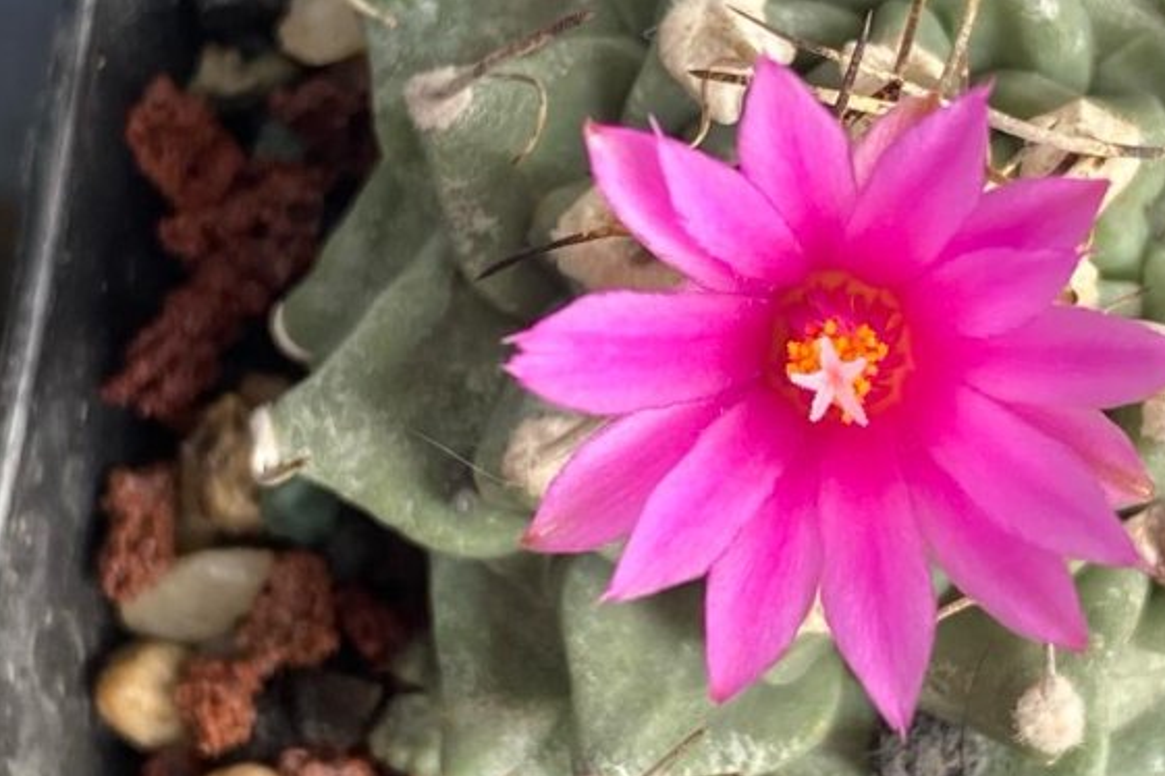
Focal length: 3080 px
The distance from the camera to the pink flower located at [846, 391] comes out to eleven centimetres.
